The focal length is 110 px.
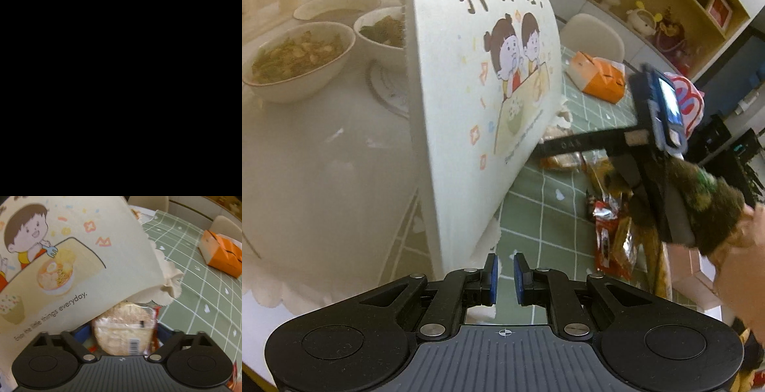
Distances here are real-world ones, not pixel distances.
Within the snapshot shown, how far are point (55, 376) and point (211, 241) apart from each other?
0.360 metres

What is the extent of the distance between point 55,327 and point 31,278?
63 millimetres

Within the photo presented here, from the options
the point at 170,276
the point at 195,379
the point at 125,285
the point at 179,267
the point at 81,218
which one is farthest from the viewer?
the point at 179,267

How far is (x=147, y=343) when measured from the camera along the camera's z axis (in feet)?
0.377

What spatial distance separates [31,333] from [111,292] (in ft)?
0.372

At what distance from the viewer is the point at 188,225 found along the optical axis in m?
0.300

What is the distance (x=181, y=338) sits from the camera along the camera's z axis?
0.239 ft

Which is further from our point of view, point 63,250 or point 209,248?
point 209,248

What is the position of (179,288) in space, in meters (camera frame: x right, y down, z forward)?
(0.100, -0.016, 0.181)

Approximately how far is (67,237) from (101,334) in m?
0.106

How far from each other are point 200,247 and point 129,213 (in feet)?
0.914

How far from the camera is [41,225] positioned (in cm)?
6.8

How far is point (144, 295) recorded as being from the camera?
0.165m

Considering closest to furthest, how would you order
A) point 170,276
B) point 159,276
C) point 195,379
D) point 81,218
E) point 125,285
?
1. point 195,379
2. point 81,218
3. point 125,285
4. point 159,276
5. point 170,276

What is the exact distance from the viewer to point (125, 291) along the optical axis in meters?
0.139

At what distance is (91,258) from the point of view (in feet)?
0.342

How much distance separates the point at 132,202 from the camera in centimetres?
81.5

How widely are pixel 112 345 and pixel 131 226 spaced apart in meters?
0.134

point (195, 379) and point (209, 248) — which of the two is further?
point (209, 248)

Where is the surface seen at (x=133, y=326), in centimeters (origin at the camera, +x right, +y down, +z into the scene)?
(1.1, 3.1, 11.8)

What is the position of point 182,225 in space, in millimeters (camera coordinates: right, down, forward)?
(221, -267, 307)

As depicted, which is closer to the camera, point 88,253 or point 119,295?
point 88,253

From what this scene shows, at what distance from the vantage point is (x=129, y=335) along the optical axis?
11.6 centimetres
